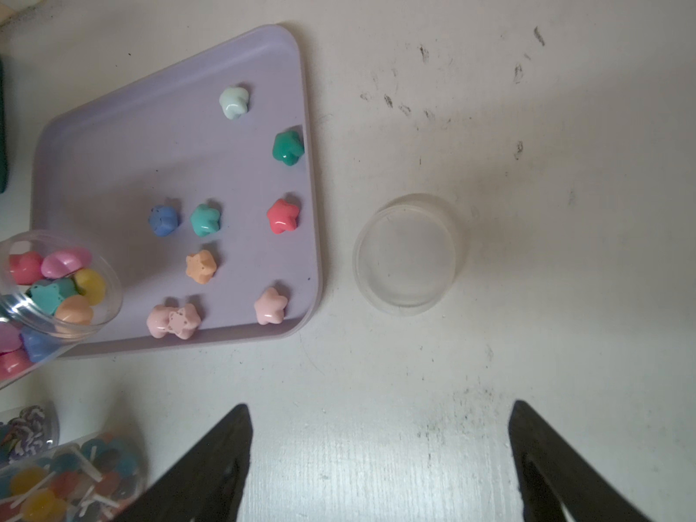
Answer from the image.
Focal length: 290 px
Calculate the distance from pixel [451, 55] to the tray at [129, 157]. 11.7 inches
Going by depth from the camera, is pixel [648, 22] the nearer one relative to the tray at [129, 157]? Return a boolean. true
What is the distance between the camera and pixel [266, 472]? 8.5 inches
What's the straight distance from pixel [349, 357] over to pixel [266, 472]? 3.9 inches
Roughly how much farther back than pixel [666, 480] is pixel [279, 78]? 4.2 inches
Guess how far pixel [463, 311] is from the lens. 6.9 inches
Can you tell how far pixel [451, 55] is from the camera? 7.5 inches
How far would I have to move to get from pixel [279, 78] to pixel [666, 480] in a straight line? 13.3 inches
